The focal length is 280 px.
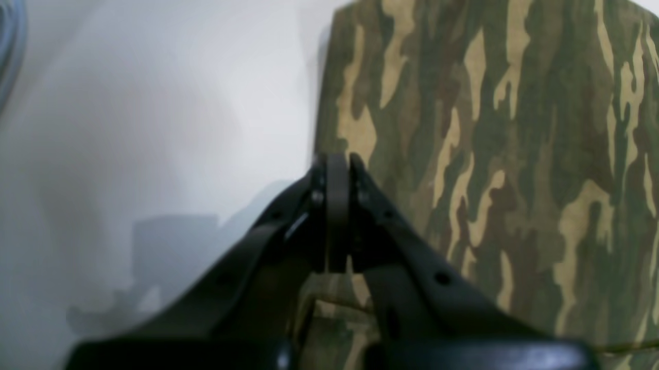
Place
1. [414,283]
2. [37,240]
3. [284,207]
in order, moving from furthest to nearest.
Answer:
1. [37,240]
2. [284,207]
3. [414,283]

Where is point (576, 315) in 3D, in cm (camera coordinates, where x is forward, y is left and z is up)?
(17.6, -15.4, -8.2)

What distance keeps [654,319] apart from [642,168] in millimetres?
99

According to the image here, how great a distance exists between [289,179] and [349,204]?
0.248 ft

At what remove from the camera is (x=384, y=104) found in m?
0.171

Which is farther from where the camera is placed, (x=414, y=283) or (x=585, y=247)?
(x=585, y=247)

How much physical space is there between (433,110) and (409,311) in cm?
13.9

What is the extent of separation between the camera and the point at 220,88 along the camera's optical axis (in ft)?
0.548

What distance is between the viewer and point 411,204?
0.554 feet

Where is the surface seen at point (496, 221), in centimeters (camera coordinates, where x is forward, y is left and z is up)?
(17.3, -10.0, -2.1)

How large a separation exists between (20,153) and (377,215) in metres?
0.221

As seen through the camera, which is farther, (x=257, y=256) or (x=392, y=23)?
(x=392, y=23)

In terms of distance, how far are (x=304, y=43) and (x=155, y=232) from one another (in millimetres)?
144

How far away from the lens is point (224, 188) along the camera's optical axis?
0.166 metres

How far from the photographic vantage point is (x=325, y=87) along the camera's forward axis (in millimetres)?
168

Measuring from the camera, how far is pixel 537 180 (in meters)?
0.176

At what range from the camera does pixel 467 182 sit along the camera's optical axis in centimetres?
17.2

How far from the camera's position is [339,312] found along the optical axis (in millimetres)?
165

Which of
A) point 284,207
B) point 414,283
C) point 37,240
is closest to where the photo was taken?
point 414,283

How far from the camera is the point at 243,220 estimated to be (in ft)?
0.543

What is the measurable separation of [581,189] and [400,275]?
17.7 centimetres

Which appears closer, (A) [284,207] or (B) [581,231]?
(A) [284,207]

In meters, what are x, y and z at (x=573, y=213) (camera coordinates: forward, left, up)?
(0.177, -0.152, -0.016)
